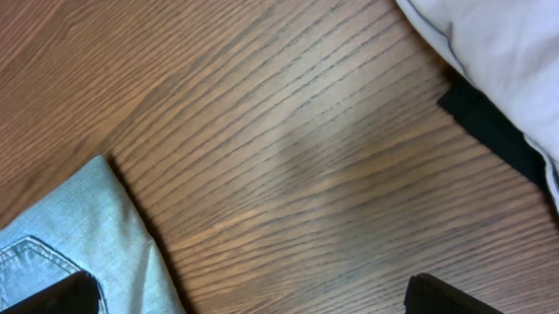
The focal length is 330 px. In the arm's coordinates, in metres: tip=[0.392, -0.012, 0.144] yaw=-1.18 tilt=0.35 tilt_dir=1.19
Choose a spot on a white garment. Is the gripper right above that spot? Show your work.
White garment: pixel (502, 32)
Where the gripper would land: (306, 180)
Error right in the picture ≈ 0.095 m
Error up in the picture ≈ 0.089 m
Picture right, in the arm's axes = (cos(yaw), sin(yaw)) = (cos(-1.18), sin(-1.18)) = (0.381, -0.925)
Picture up, in the arm's axes = (-sin(yaw), cos(yaw)) = (0.925, 0.381)
Move = error right × picture right + error up × picture up = 0.095 × (0.381, -0.925) + 0.089 × (0.925, 0.381) = (0.119, -0.054) m
Target = tip + move = (0.392, -0.012) + (0.119, -0.054) = (0.511, -0.066) m
Distance to move = √(0.119² + (-0.054)²) = 0.131 m
Lined up (within 0.02 m)? 0.131 ≥ 0.02, so no
